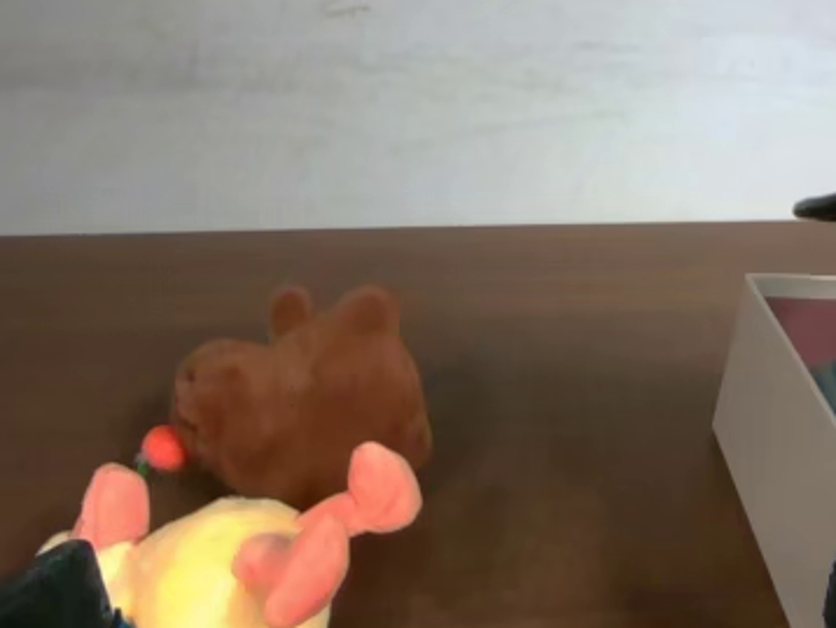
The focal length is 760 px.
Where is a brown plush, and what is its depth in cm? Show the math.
Position in the image: (290, 400)
Edges: (180, 440), (410, 356)
Span in the image = √((410 - 180)² + (440 - 356)²) = 245 px
Physical span ≈ 11.2 cm
Distance from the camera = focal length × physical span / span in the image = 760 × 11.2 / 245 = 34.7 cm
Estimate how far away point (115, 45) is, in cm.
53.6
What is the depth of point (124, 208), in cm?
59.5
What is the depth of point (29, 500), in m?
0.35
